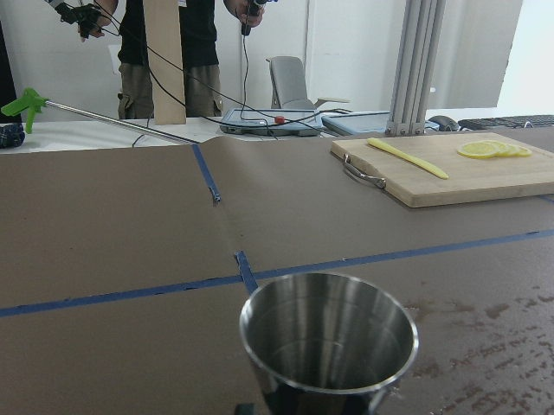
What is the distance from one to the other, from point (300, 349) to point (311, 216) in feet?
0.841

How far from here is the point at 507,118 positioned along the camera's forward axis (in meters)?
1.371

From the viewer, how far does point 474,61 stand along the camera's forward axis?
2.434 metres

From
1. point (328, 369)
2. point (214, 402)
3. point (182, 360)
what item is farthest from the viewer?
point (182, 360)

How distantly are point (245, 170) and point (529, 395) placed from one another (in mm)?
419

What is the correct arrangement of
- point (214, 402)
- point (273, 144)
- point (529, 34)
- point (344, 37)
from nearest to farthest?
point (214, 402) < point (273, 144) < point (529, 34) < point (344, 37)

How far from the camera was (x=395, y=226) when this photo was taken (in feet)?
1.395

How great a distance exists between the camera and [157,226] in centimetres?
40.9

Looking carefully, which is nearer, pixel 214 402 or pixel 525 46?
pixel 214 402

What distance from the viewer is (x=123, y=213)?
17.08 inches

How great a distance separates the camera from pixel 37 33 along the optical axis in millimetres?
2096

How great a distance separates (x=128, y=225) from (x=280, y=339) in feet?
0.891

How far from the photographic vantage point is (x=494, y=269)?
0.354m

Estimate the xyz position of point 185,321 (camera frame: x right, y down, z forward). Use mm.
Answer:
(-64, 78, 282)

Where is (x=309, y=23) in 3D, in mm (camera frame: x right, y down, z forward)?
(199, -1157, 2500)

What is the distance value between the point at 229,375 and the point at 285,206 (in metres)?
0.248

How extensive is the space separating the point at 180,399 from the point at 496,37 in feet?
8.815

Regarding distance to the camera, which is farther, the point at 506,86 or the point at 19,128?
the point at 506,86

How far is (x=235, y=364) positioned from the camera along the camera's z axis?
0.248 m

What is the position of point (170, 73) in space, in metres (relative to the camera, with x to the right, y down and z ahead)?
(-0.309, -0.395, 1.167)

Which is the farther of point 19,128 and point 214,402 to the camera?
point 19,128

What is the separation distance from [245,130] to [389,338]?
39.92 inches

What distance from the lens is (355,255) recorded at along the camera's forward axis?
0.369m
